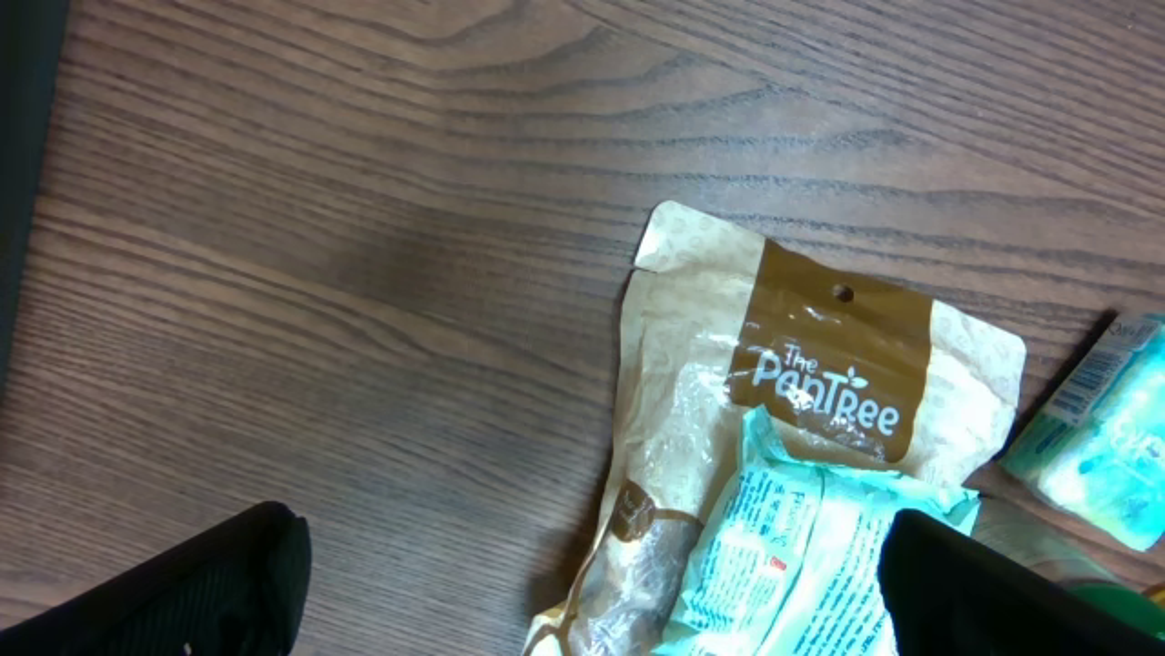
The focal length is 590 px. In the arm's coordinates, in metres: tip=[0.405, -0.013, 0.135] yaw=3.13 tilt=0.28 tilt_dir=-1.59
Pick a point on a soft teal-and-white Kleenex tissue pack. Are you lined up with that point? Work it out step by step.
Soft teal-and-white Kleenex tissue pack: pixel (1085, 456)
Spot straight below the gripper: (580, 352)
Gap right in the picture ≈ 0.183 m
Gap up in the picture ≈ -0.030 m
Picture right, in the arm's axes = (cos(yaw), sin(yaw)) = (cos(3.13), sin(3.13)) = (-1.000, 0.012)
Picture up, in the arm's axes = (-sin(yaw), cos(yaw)) = (-0.012, -1.000)
Move = gap right × picture right + gap up × picture up = 0.183 × (-1.000, 0.012) + (-0.030) × (-0.012, -1.000) = (-0.183, 0.032) m
Target = tip + move = (0.405, -0.013) + (-0.183, 0.032) = (0.222, 0.019) m
Length of the move = √((-0.183)² + 0.032²) = 0.186 m
Lined up (within 0.02 m)? 0.186 ≥ 0.02, so no
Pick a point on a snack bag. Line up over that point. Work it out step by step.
Snack bag: pixel (880, 374)
Spot straight below the gripper: (580, 352)
Gap right in the picture ≈ 0.107 m
Gap up in the picture ≈ -0.001 m
Picture right, in the arm's axes = (cos(yaw), sin(yaw)) = (cos(3.13), sin(3.13)) = (-1.000, 0.012)
Picture up, in the arm's axes = (-sin(yaw), cos(yaw)) = (-0.012, -1.000)
Move = gap right × picture right + gap up × picture up = 0.107 × (-1.000, 0.012) + (-0.001) × (-0.012, -1.000) = (-0.107, 0.002) m
Target = tip + move = (0.405, -0.013) + (-0.107, 0.002) = (0.298, -0.011) m
Length of the move = √((-0.107)² + 0.002²) = 0.107 m
Lined up to begin with (within 0.02 m)? 0.107 ≥ 0.02, so no
